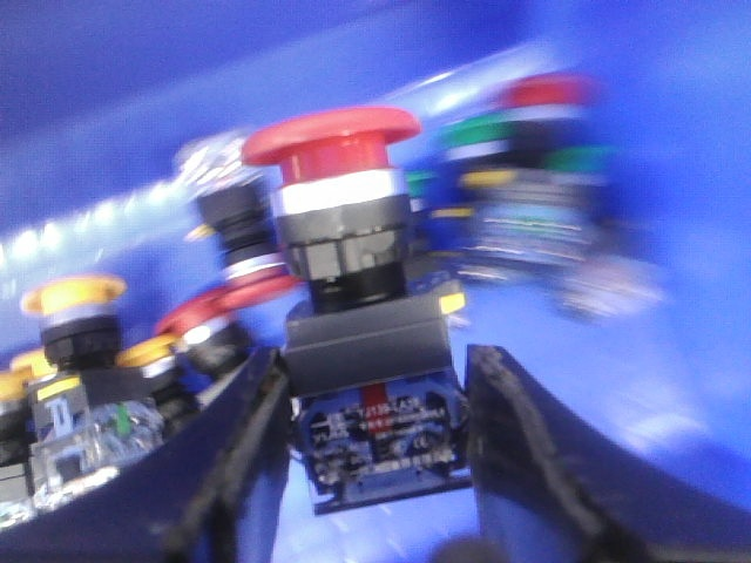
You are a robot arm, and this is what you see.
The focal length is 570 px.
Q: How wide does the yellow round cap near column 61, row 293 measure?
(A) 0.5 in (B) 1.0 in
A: (A)
